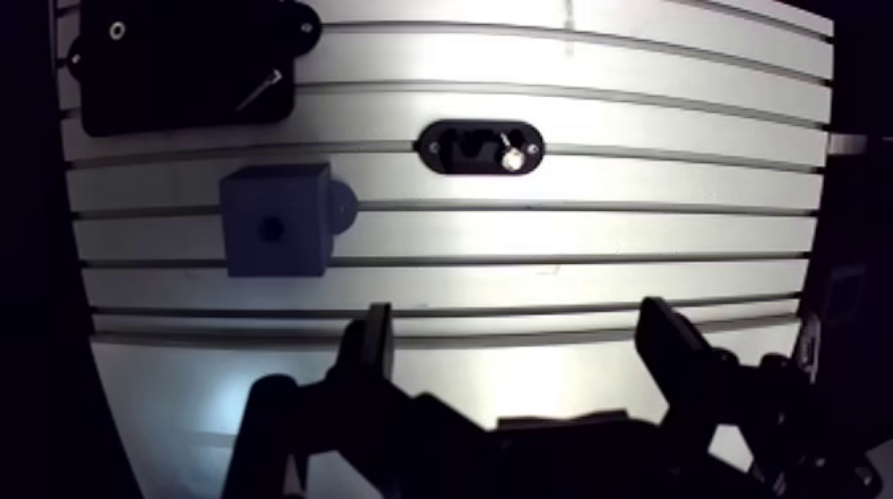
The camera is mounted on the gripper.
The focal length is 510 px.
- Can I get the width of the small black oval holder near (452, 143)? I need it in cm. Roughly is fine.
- 5 centimeters.
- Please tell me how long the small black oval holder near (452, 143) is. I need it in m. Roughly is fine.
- 0.11 meters.
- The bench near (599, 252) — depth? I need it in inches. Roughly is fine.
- 18 inches.
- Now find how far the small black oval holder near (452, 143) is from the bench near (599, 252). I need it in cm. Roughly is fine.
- 17 centimeters.
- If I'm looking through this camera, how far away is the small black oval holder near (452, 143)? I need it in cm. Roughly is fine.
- 40 centimeters.
